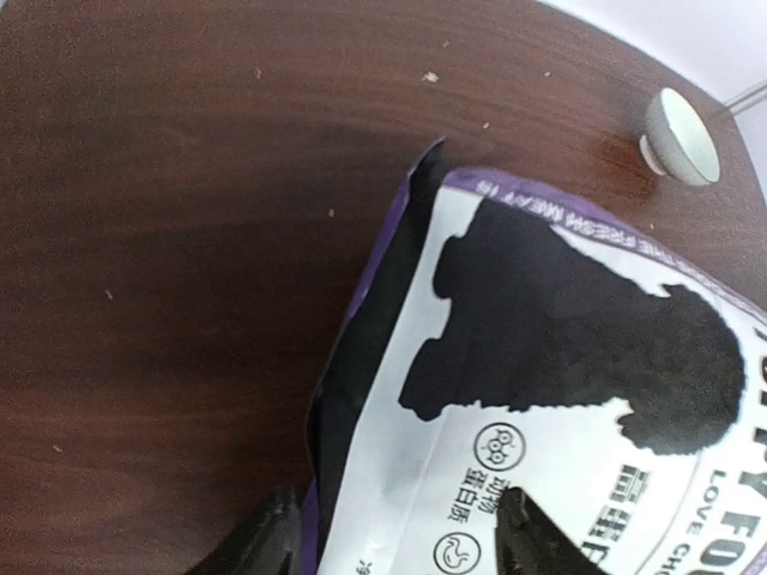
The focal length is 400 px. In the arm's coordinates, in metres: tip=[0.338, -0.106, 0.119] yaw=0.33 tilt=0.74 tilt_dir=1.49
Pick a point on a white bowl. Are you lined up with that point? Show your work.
White bowl: at (677, 146)
Spot straight below the gripper: (370, 488)
Error right in the picture ≈ 0.297 m
Error up in the picture ≈ 0.241 m
Picture right, in the arm's axes = (cos(yaw), sin(yaw)) = (cos(0.33), sin(0.33)) = (0.946, 0.324)
Picture up, in the arm's axes = (-sin(yaw), cos(yaw)) = (-0.324, 0.946)
Move = error right * picture right + error up * picture up = 0.297 * (0.946, 0.324) + 0.241 * (-0.324, 0.946) = (0.203, 0.324) m
New position = tip + move = (0.338, -0.106) + (0.203, 0.324) = (0.541, 0.218) m
Distance to move = sqrt(0.203^2 + 0.324^2) = 0.382 m
Lined up (within 0.02 m)? 0.382 >= 0.02, so no
